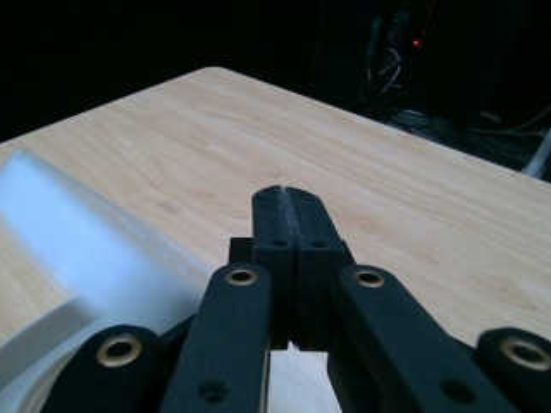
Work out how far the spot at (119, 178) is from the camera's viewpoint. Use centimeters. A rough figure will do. 37 centimeters.
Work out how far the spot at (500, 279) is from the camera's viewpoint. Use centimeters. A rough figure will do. 30 centimeters.
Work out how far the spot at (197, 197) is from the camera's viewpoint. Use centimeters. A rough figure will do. 35 centimeters.
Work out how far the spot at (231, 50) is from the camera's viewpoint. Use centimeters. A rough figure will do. 119 centimeters.
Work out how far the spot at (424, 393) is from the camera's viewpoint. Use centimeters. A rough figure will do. 5 centimeters.
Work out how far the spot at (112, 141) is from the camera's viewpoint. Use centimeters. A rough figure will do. 42 centimeters.
